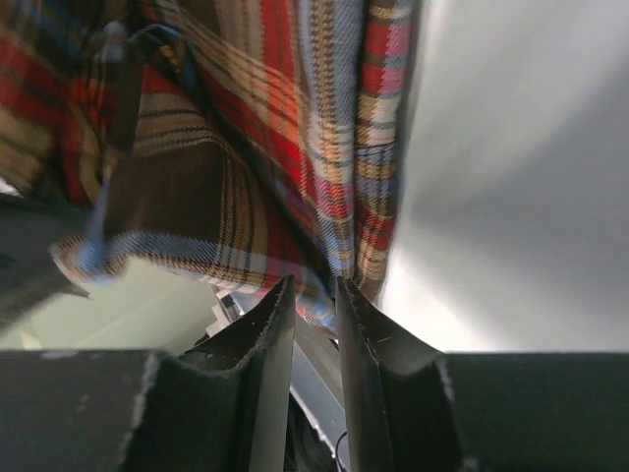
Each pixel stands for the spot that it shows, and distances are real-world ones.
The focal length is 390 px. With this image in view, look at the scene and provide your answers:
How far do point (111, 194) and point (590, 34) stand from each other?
141mm

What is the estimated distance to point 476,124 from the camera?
0.308ft

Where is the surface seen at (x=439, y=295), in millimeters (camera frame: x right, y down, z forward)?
(49, 24, 146)

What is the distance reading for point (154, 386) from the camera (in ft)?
0.109

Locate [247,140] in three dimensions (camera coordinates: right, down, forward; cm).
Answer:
(-2.6, -3.7, 15.5)

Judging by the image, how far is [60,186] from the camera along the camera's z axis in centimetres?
14.2

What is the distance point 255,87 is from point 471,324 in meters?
0.114

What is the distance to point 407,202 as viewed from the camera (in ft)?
0.434

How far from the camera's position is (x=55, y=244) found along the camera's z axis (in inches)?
5.37

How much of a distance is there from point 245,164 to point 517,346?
12.4 cm

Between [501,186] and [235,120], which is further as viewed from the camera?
[235,120]

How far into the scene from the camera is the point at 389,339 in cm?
8.5

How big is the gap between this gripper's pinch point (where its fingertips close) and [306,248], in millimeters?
17

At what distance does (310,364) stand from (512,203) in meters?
0.370

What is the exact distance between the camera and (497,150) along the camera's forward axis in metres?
0.093

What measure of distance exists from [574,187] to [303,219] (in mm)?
93

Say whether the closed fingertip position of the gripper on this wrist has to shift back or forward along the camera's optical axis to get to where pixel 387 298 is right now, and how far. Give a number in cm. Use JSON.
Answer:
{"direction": "forward", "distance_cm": 3.6}

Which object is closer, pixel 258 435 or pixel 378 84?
pixel 258 435

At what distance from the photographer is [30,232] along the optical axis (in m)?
0.137

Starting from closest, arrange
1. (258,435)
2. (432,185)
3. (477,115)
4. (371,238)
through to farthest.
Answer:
(258,435) → (477,115) → (432,185) → (371,238)

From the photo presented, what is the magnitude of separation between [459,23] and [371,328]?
0.236 ft

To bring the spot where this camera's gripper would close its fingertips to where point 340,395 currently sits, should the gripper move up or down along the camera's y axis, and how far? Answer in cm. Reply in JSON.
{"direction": "down", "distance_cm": 14.2}

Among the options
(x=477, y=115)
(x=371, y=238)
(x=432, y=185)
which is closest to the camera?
(x=477, y=115)

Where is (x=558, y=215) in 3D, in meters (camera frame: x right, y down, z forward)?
(0.058, -0.004, 0.088)

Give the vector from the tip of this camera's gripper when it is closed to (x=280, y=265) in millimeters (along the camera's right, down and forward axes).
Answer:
(-11, -4, 4)

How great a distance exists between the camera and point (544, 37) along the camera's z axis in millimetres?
71

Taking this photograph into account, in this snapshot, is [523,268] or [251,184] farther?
[251,184]
